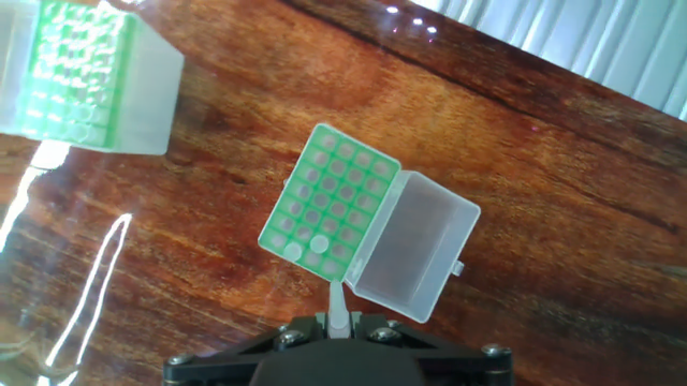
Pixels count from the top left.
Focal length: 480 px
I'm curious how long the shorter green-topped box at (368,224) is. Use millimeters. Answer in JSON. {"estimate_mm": 189}
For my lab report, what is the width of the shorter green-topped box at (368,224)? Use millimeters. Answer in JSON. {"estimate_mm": 113}
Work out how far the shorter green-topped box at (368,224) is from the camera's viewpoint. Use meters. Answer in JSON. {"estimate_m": 0.434}
